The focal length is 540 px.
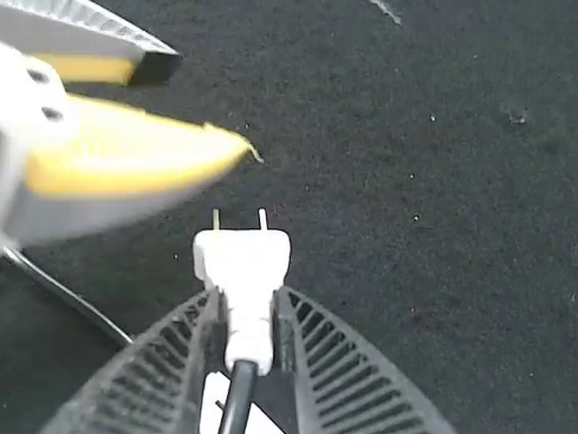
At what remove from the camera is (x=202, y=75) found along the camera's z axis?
0.857 feet

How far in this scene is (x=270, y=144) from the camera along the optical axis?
0.827 ft

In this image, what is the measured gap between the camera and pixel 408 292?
234mm

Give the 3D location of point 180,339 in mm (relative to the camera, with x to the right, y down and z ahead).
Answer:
(-22, 24, 106)

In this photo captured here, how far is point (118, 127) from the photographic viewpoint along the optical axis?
0.375 ft

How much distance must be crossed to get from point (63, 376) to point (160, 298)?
43 mm

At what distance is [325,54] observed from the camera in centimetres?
28.4

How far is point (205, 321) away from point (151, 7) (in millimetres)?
210

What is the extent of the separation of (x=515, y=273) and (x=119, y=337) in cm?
17.6

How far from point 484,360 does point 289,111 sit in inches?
5.66

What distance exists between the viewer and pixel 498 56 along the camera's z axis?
0.31 metres

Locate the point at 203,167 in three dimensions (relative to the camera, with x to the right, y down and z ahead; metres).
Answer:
(-0.020, -0.011, 0.124)

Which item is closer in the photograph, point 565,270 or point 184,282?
point 184,282

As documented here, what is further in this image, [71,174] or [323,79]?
[323,79]

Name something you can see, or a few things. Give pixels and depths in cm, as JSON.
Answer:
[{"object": "white two-prong plug", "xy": [240, 260], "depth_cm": 13.5}]

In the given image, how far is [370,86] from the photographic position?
281mm

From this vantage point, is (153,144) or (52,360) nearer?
(153,144)

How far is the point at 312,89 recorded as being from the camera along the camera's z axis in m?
0.27
